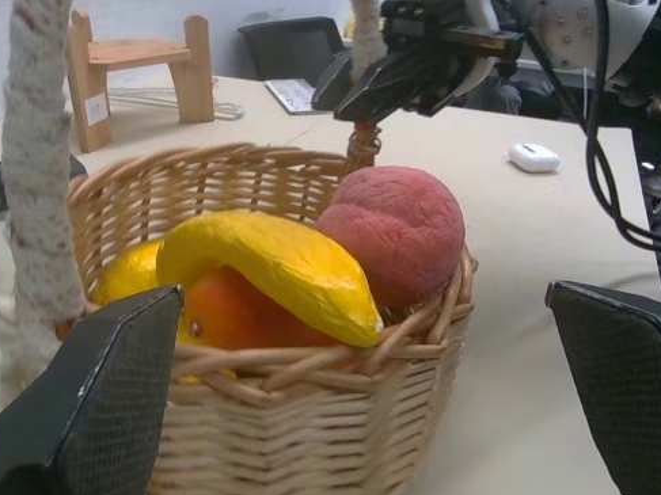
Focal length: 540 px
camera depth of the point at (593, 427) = 9 cm
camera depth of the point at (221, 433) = 17 cm
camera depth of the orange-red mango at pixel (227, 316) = 19 cm
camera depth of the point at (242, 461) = 18 cm
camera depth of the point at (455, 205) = 22 cm
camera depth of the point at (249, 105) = 77 cm
